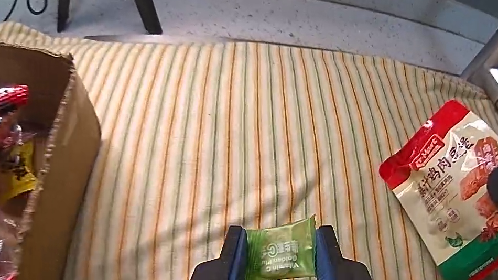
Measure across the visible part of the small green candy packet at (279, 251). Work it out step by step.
True size ≈ 2.2 cm
Edges: (274, 227), (285, 279)
Apparent size = √((285 − 274)² + (279 − 227)²) = 53 px
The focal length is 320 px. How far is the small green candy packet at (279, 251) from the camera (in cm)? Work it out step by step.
Distance = focal length × true size / apparent size = 320 × 2.2 / 53 = 13.3 cm
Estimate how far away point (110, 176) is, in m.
0.17
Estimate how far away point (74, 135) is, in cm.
12.6
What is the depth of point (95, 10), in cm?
27.6
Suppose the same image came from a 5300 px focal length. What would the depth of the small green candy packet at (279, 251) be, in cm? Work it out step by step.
Distance = focal length × true size / apparent size = 5300 × 2.2 / 53 = 220.0 cm
